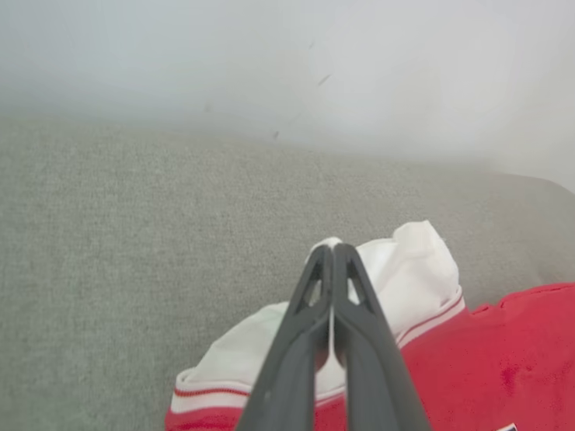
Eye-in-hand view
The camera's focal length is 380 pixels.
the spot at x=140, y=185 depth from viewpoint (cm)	25.2
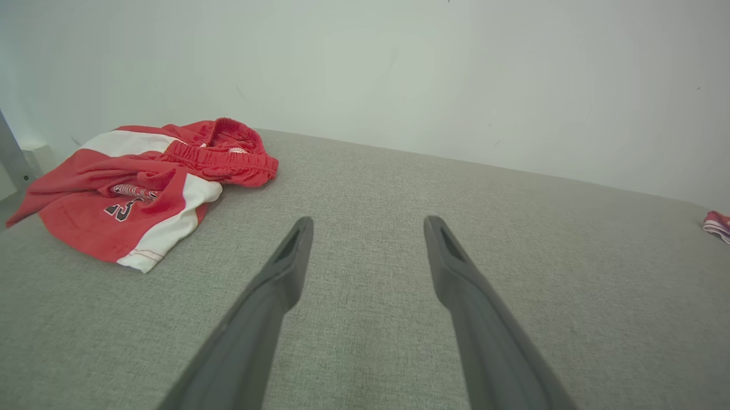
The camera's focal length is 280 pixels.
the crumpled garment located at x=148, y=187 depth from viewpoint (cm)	24.6
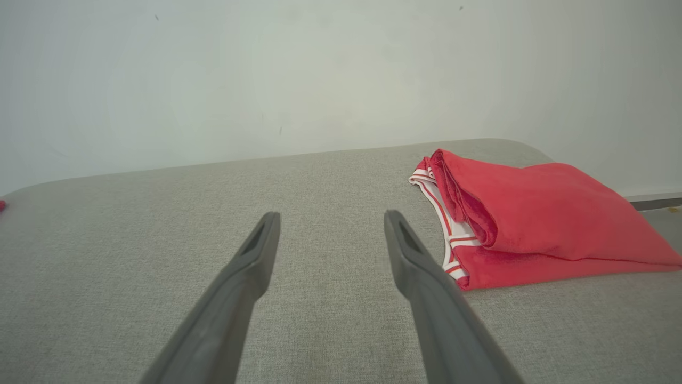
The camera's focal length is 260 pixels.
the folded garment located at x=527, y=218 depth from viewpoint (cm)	22.4
